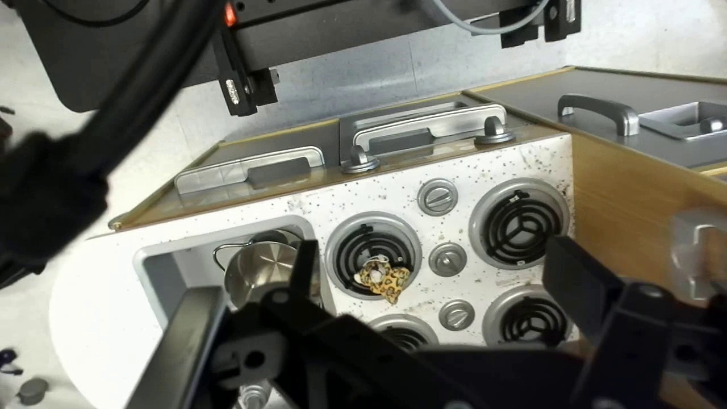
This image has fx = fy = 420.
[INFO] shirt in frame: 0
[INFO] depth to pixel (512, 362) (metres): 0.090
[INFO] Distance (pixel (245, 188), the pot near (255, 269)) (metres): 0.117
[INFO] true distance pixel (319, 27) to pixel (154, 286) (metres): 0.437
